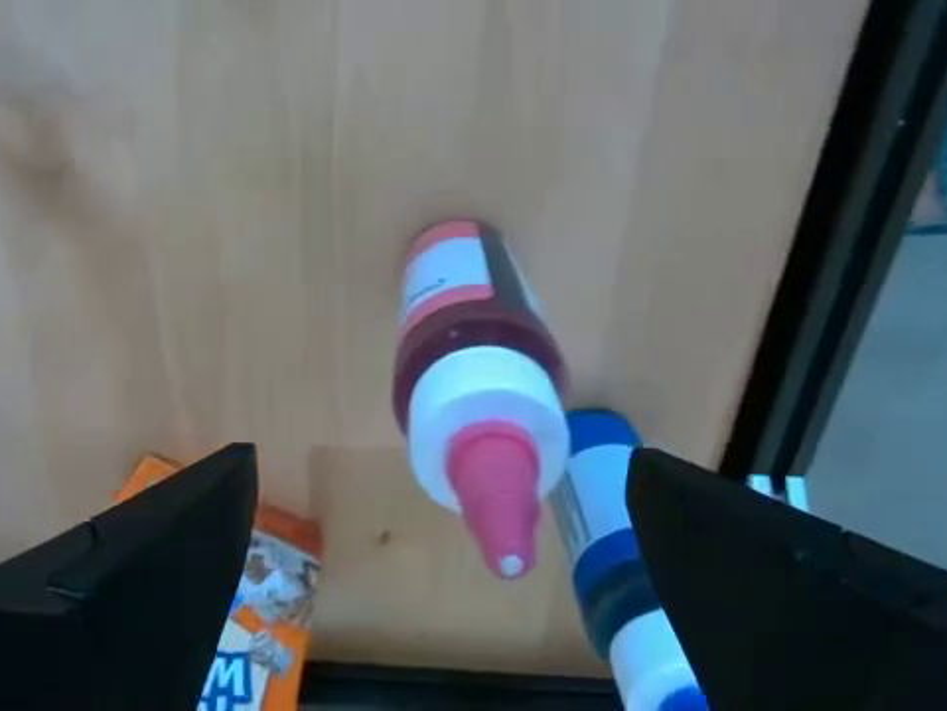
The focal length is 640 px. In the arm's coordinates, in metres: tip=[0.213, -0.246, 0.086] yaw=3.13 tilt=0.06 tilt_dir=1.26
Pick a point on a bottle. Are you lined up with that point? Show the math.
Bottle: pixel (478, 378)
Going straight down, the gripper lands at: (439, 473)
Gap right in the picture ≈ 0.007 m
Gap up in the picture ≈ 0.016 m
Picture right, in the arm's axes = (cos(yaw), sin(yaw)) = (cos(3.13), sin(3.13)) = (-1.000, 0.012)
Picture up, in the arm's axes = (-sin(yaw), cos(yaw)) = (-0.012, -1.000)
Move = gap right × picture right + gap up × picture up = 0.007 × (-1.000, 0.012) + 0.016 × (-0.012, -1.000) = (-0.007, -0.016) m
Goal = tip + move = (0.213, -0.246) + (-0.007, -0.016) = (0.206, -0.262) m
Length of the move = √((-0.007)² + (-0.016)²) = 0.017 m
Lined up (within 0.02 m)? 0.017 < 0.02, so yes
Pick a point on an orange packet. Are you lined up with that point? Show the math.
Orange packet: pixel (259, 664)
Going straight down, the gripper lands at: (439, 473)
Gap right in the picture ≈ -0.046 m
Gap up in the picture ≈ -0.090 m
Picture right, in the arm's axes = (cos(yaw), sin(yaw)) = (cos(3.13), sin(3.13)) = (-1.000, 0.012)
Picture up, in the arm's axes = (-sin(yaw), cos(yaw)) = (-0.012, -1.000)
Move = gap right × picture right + gap up × picture up = -0.046 × (-1.000, 0.012) + (-0.090) × (-0.012, -1.000) = (0.047, 0.089) m
Goal = tip + move = (0.213, -0.246) + (0.047, 0.089) = (0.260, -0.157) m
Length of the move = √(0.047² + 0.089²) = 0.101 m
Lined up (within 0.02 m)? 0.101 ≥ 0.02, so no
